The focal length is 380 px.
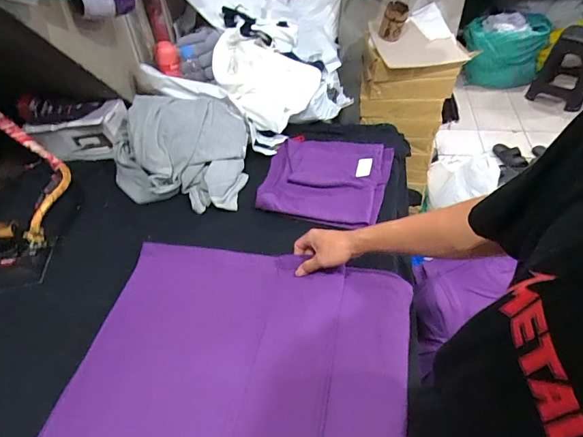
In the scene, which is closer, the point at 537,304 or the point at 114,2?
the point at 537,304

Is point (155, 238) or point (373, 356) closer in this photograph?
point (373, 356)

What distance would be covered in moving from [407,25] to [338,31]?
26.1 cm

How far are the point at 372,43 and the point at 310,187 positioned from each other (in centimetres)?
82.3

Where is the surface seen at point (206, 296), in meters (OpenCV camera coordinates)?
(-0.157, 0.143, 0.706)

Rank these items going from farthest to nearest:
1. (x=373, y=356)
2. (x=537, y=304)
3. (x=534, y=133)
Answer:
(x=534, y=133) → (x=373, y=356) → (x=537, y=304)

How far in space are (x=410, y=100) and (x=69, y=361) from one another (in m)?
1.380

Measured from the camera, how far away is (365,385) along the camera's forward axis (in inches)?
23.14

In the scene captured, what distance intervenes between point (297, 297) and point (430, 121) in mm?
1104

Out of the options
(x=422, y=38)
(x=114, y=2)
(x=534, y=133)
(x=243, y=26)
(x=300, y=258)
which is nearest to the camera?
(x=300, y=258)

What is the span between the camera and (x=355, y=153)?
96.0cm

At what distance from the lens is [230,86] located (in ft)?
3.344

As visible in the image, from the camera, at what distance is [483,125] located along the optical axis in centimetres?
244.1

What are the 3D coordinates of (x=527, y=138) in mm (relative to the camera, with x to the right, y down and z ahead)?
(1474, -498, 2421)

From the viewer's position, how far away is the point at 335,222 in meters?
0.832

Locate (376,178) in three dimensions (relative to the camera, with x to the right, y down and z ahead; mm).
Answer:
(195, -92, 889)

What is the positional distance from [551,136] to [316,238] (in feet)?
8.018

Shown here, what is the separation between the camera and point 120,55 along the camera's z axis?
36.94 inches

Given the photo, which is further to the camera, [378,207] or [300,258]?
[378,207]

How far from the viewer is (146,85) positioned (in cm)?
101.8

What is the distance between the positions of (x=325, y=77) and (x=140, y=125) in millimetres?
549

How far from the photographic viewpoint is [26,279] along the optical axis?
0.778 meters

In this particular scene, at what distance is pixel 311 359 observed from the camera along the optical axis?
61.2 centimetres
